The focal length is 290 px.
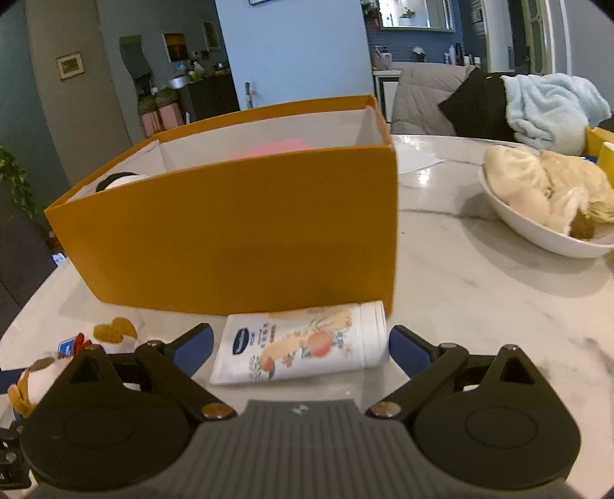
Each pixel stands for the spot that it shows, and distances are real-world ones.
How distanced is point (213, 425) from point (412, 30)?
8.053ft

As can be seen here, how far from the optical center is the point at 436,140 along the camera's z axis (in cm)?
46.6

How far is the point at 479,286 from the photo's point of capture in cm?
19.1

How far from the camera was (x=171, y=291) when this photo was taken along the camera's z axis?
208mm

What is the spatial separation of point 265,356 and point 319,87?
71.83 inches

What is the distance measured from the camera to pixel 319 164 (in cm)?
12.3

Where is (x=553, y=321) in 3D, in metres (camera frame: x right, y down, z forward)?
(0.176, 0.040, 0.148)

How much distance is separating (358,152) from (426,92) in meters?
0.865

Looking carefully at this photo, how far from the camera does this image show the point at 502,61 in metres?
1.163

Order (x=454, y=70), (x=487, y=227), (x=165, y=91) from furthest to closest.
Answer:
(x=165, y=91) > (x=454, y=70) > (x=487, y=227)

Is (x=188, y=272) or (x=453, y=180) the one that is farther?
(x=453, y=180)

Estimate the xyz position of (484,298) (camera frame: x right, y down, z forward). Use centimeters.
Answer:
(12.8, 2.5, 18.1)

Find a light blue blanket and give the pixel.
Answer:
(552,104)

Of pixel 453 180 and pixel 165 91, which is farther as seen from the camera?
pixel 165 91

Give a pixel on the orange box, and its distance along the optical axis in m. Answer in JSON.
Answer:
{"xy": [238, 238], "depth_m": 0.159}

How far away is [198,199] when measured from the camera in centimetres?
14.6

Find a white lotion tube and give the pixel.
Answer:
(302, 345)

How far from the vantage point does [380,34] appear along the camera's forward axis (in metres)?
1.585

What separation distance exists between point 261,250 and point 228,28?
200.0cm

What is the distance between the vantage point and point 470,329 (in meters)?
0.165
